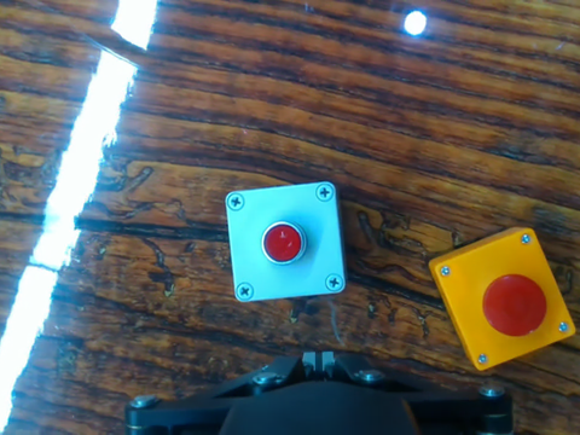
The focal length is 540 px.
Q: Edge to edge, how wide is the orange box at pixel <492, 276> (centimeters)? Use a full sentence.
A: In reality, the orange box at pixel <492, 276> is 7.3cm wide.
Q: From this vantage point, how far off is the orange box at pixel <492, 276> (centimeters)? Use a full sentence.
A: Measured from the camera, the orange box at pixel <492, 276> is 37.2cm away.
